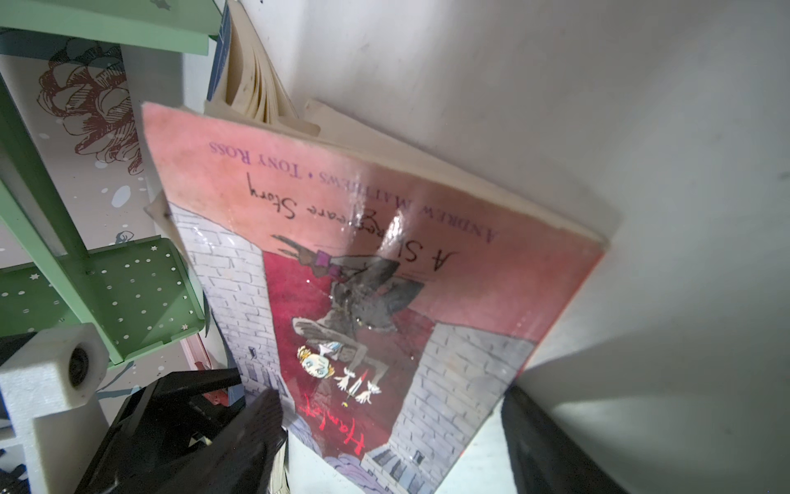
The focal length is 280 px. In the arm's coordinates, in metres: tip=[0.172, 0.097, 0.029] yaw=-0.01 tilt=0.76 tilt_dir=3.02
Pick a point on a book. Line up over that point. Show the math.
Book: pixel (391, 282)
Spot straight below the gripper: (421, 375)
Offset right in the picture ≈ -0.008 m
Offset up in the picture ≈ 0.038 m
Picture right, in the arm's axes = (cos(yaw), sin(yaw)) = (cos(-0.01), sin(-0.01)) = (1.000, -0.010)
Picture up, in the arm's axes = (-sin(yaw), cos(yaw)) = (0.010, 1.000)
Move = offset right × picture right + offset up × picture up = -0.008 × (1.000, -0.010) + 0.038 × (0.010, 1.000) = (-0.008, 0.038) m
Target = tip + move = (0.172, 0.097) + (-0.008, 0.038) = (0.164, 0.135) m
Length of the move = √((-0.008)² + 0.038²) = 0.039 m
Lined up before the move (within 0.02 m)? 0.039 ≥ 0.02, so no
